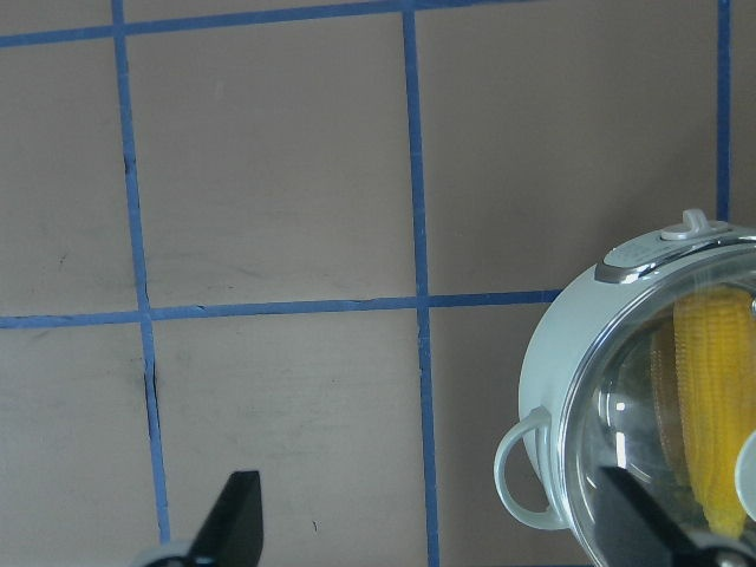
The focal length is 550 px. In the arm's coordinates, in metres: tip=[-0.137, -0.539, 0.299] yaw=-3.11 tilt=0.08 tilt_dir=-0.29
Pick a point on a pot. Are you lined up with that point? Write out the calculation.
Pot: at (555, 366)
Where the gripper would land: (424, 325)
Gap right in the image: about 0.084 m
Gap up in the image: about -0.010 m
Image right, in the arm's axes = (cos(yaw), sin(yaw)) = (cos(-3.11), sin(-3.11)) = (-1.000, -0.032)
Image up, in the arm's axes = (-sin(yaw), cos(yaw)) = (0.032, -1.000)
Move = gap right * image right + gap up * image up = 0.084 * (-1.000, -0.032) + (-0.010) * (0.032, -1.000) = (-0.084, 0.007) m
Target = tip + move = (-0.137, -0.539) + (-0.084, 0.007) = (-0.221, -0.532) m
Length of the move = sqrt((-0.084)^2 + 0.007^2) = 0.084 m
Lined up (within 0.02 m)? 0.084 >= 0.02, so no
